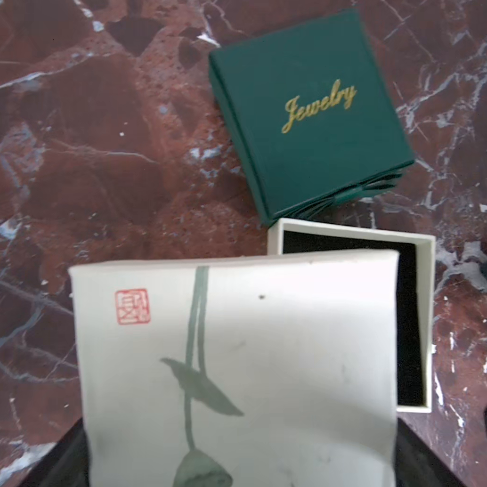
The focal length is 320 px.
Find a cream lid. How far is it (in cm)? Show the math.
Pixel: (231, 348)
Edge pixels: (81, 395), (396, 395)
Apparent span = 396 - 81 = 315 px
Actual span: about 8.4 cm
Distance from the camera = focal length * actual span / apparent span = 320 * 8.4 / 315 = 8.5 cm
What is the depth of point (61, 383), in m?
0.168
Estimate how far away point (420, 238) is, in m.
0.168
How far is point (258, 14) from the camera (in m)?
0.200
